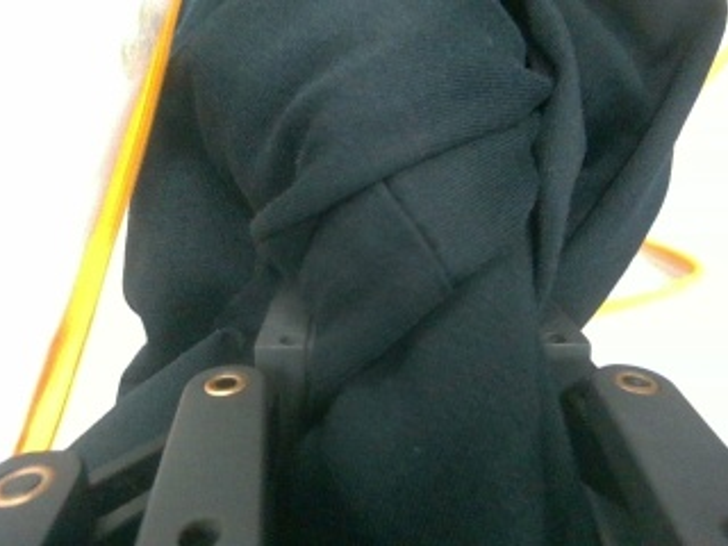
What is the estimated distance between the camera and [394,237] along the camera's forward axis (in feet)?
0.230

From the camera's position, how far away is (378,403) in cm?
7.2

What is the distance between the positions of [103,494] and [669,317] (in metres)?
0.197

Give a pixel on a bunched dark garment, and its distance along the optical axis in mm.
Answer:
[406,205], 69 mm

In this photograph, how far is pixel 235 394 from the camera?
7.1 cm

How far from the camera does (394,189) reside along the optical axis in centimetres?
7.0

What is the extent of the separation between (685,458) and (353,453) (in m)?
0.042

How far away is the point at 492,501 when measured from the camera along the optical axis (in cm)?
6.4

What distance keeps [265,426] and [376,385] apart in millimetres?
17

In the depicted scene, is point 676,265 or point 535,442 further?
point 676,265

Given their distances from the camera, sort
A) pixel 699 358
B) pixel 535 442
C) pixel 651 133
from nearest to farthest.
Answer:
pixel 535 442, pixel 651 133, pixel 699 358

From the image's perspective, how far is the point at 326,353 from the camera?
0.246 feet

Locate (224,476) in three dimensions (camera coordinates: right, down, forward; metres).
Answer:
(-0.017, 0.024, 0.058)

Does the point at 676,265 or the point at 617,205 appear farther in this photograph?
the point at 676,265

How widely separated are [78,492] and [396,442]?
0.040 m

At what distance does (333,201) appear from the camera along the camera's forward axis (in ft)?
0.236

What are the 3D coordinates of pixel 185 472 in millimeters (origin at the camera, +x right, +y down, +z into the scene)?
(-21, 24, 58)

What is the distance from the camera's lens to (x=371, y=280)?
0.236ft
